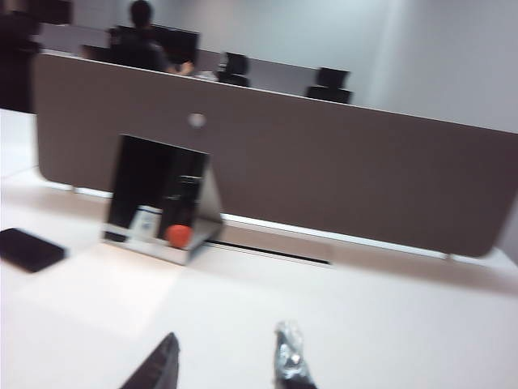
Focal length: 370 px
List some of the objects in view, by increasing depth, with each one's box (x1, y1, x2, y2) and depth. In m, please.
- black smartphone: [0, 228, 66, 272]; 0.704 m
- red ball: [165, 224, 192, 248]; 0.752 m
- white bottle: [130, 205, 162, 242]; 0.767 m
- gray desk divider: [34, 55, 518, 257]; 0.885 m
- black office chair: [306, 68, 352, 104]; 3.575 m
- black office chair: [217, 53, 250, 87]; 3.835 m
- black computer monitor: [111, 25, 200, 64]; 4.264 m

